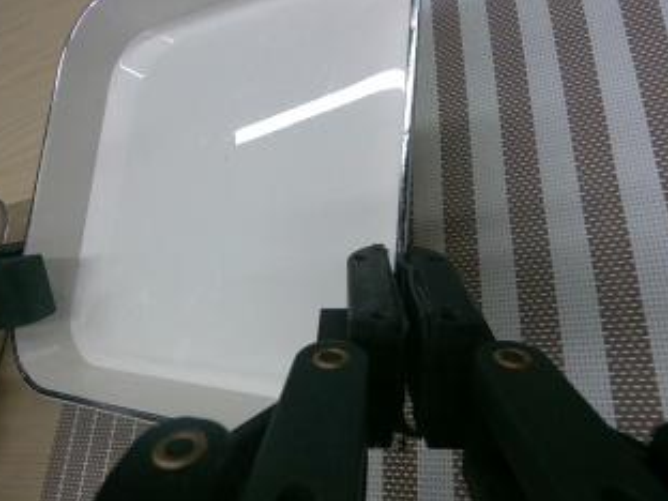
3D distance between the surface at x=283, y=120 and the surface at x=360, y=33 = 0.036 m
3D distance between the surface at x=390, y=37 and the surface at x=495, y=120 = 0.058 m
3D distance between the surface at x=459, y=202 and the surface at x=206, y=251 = 0.090 m
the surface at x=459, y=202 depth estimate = 0.166 m
